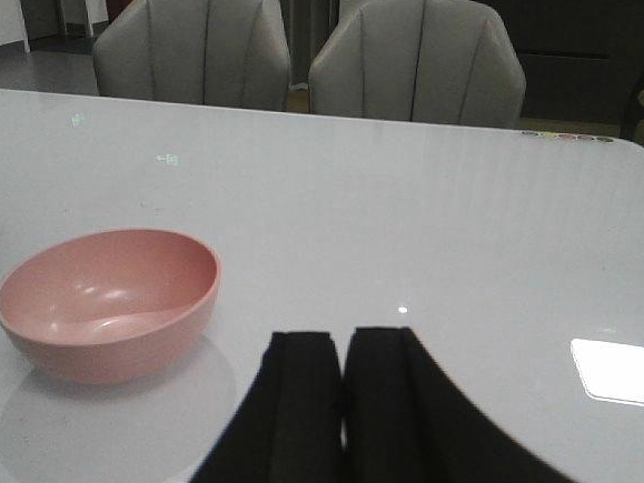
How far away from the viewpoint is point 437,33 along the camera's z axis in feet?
4.030

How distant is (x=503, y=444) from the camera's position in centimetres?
7.8

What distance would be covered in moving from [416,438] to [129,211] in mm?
527

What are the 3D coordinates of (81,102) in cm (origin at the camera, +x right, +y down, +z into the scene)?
(-39.3, -22.8, 90.2)

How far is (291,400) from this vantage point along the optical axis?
0.092 m

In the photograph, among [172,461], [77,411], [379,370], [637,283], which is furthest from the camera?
[637,283]

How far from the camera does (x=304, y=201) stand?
602 millimetres

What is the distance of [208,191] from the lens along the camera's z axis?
2.021 feet

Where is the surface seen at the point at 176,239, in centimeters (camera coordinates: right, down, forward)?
(-10.8, -0.2, 40.8)

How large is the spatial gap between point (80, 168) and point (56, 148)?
0.087 meters

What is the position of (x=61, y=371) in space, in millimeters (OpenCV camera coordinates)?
(-146, 73, 316)

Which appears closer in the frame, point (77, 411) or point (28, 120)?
point (77, 411)

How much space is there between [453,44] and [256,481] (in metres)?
1.271

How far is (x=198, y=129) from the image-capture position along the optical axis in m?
0.810

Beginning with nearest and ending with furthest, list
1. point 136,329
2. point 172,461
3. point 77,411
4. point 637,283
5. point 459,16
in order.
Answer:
point 172,461, point 77,411, point 136,329, point 637,283, point 459,16

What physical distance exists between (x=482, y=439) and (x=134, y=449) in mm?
277

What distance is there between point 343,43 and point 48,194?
80.8 cm

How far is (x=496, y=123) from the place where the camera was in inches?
45.78

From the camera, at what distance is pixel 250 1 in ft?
4.249

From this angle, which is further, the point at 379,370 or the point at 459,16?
the point at 459,16

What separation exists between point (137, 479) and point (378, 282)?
0.790 ft

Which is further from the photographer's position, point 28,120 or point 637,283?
point 28,120

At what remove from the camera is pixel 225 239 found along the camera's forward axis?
0.520 m
